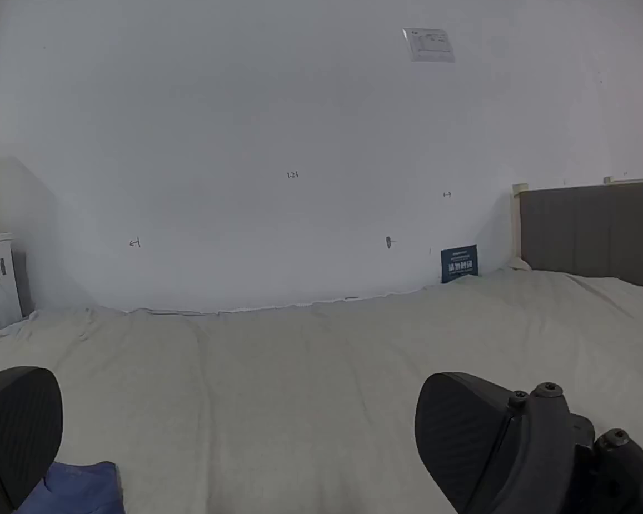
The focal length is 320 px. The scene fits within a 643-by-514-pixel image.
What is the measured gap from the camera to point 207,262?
1129 mm

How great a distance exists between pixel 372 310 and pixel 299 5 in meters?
1.201

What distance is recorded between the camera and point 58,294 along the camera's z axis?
106.8 cm

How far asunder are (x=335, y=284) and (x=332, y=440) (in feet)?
2.628

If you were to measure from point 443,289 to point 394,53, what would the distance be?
3.069 ft

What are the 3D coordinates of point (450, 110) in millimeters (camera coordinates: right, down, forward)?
(566, -574, 1177)

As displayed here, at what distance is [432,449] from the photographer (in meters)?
0.082

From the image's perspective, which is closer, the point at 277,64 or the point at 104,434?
the point at 104,434

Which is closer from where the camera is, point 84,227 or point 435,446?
point 435,446

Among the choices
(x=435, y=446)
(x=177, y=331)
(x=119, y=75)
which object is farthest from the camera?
(x=119, y=75)

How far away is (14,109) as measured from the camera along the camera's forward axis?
2.926 ft

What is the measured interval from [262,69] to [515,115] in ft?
3.777

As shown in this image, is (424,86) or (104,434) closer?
(104,434)

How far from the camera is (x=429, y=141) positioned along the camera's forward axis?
118.2 centimetres

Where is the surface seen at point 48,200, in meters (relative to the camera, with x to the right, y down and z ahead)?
(-1.178, -0.217, 1.003)

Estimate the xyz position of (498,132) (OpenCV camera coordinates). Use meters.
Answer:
(0.814, -0.504, 1.218)

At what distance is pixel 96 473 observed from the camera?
285 millimetres

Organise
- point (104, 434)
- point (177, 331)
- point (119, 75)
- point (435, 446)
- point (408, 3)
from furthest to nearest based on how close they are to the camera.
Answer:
1. point (408, 3)
2. point (119, 75)
3. point (177, 331)
4. point (104, 434)
5. point (435, 446)

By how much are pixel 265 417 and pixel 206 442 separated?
10.6cm

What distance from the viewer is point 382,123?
114.5 centimetres

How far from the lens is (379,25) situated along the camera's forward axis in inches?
42.69

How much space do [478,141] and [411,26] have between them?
0.562 m

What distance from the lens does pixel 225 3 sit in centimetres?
97.6
